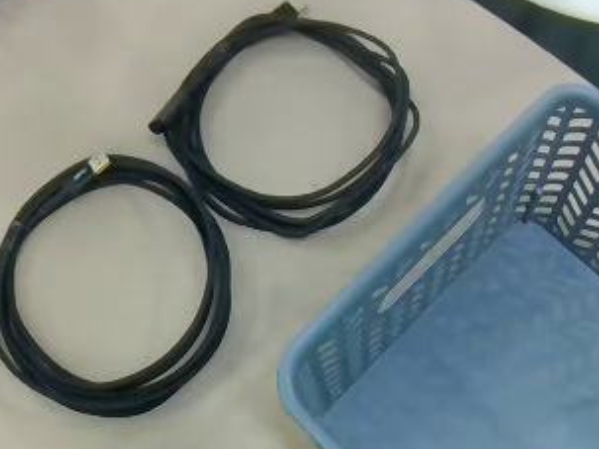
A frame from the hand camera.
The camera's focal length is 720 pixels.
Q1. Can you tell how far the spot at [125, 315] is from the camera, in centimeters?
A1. 43.1 centimeters, roughly.

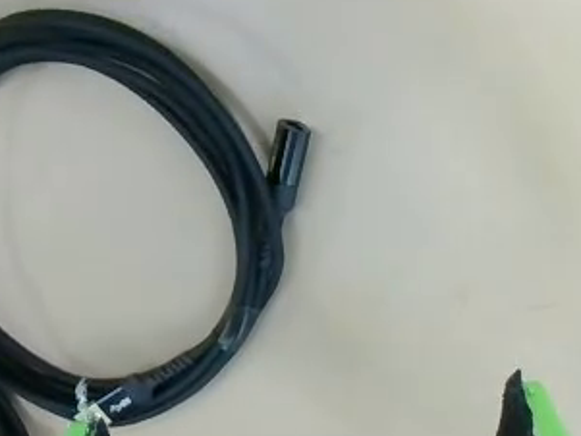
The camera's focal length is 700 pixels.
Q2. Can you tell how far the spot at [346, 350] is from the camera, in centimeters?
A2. 28.4 centimeters, roughly.

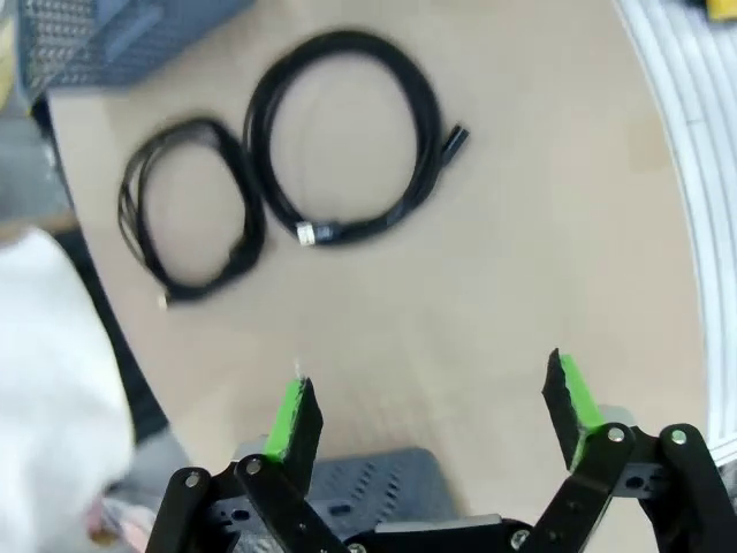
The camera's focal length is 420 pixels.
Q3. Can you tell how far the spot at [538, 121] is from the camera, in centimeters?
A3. 28.5 centimeters, roughly.

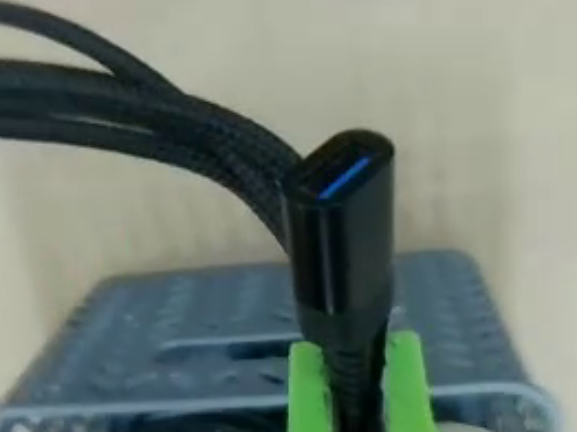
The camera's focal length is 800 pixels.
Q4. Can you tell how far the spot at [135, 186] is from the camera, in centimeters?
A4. 37.5 centimeters, roughly.

